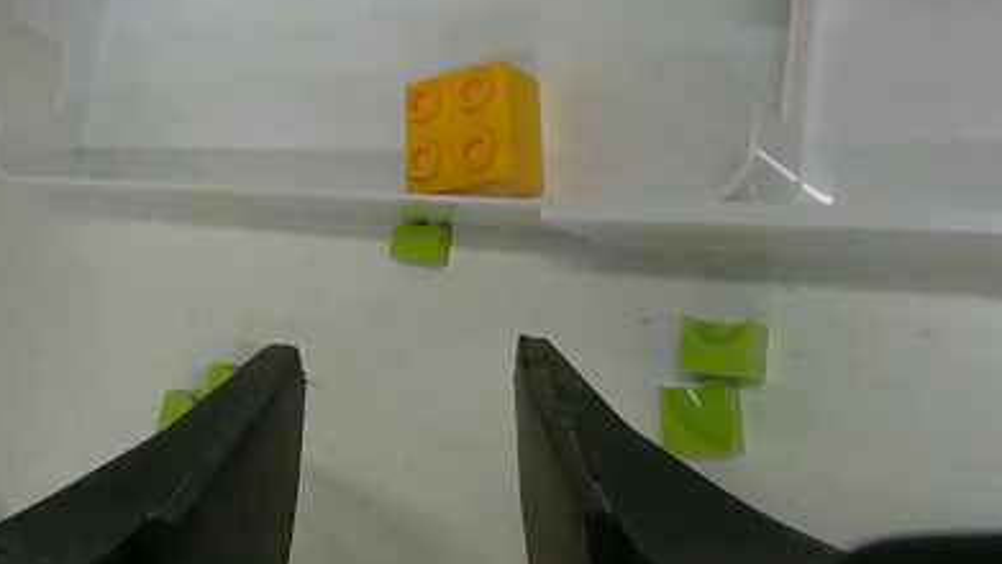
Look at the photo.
The wider of the yellow brick at (470,121) and the lime green brick at (703,424) in real life is the yellow brick.
The translation of the lime green brick at (703,424) that puts it where the yellow brick at (470,121) is, in camera coordinates, is 5.2 cm to the left, 7.2 cm up and 3.0 cm forward.
